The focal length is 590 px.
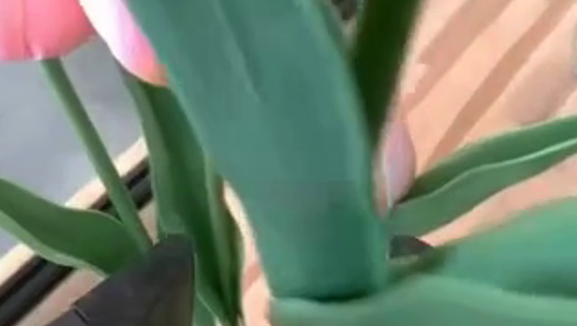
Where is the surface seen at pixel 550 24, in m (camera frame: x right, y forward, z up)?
(0.224, 0.523, 0.119)

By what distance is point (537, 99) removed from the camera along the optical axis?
477 millimetres

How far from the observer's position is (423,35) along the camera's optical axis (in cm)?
51.1

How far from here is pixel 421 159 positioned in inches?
17.47

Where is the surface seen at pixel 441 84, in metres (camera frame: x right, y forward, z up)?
(0.121, 0.483, 0.063)

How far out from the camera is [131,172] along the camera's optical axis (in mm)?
404

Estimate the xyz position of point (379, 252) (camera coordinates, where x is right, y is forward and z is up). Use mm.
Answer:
(12, 79, -12)

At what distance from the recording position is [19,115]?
162.2 cm

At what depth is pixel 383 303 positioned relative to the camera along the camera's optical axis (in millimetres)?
74

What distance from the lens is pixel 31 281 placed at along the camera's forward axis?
37.2cm

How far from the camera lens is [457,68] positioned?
49.3 centimetres

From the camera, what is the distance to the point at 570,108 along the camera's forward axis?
1.553ft
